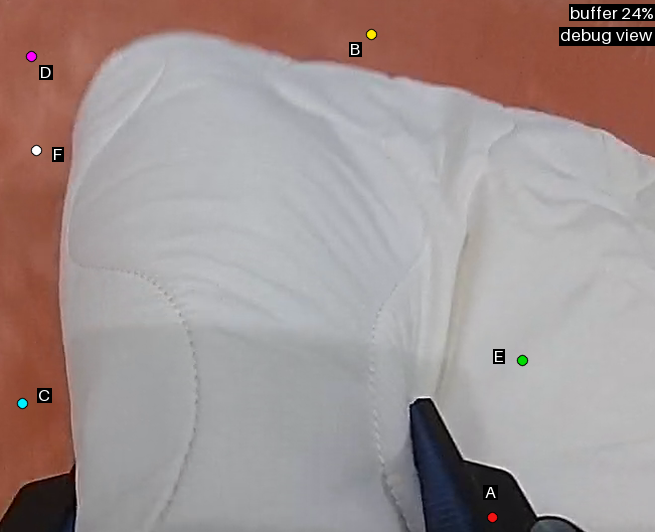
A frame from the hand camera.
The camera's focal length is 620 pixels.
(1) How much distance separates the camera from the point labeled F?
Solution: It's 349 millimetres away.
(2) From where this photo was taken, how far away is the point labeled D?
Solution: Maybe 410 millimetres.
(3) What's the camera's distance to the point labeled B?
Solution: Maybe 555 millimetres.
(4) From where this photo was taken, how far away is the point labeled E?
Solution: Looks like 135 millimetres.
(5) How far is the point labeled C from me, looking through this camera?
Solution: I'd say 245 millimetres.
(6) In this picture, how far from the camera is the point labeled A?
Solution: Its depth is about 83 millimetres.
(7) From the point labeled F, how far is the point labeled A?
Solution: The distance is about 352 millimetres.
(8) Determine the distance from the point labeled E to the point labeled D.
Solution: I'd say 422 millimetres.
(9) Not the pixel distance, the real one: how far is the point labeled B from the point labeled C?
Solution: About 453 millimetres apart.
